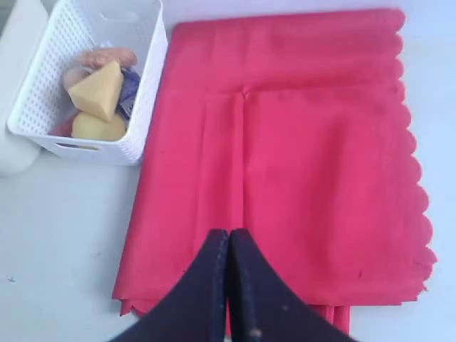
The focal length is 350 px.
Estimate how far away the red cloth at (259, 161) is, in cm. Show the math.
True span ≈ 34.3 cm
Edges: (144, 152), (420, 175)
Span in pixels = sqrt((420 - 144)^2 + (175 - 152)^2) = 277 px
Distance = focal length * true span / span in pixels = 350 * 34.3 / 277 = 43.3 cm
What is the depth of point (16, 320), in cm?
40.7
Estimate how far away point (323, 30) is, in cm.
47.7
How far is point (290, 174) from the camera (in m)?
0.439
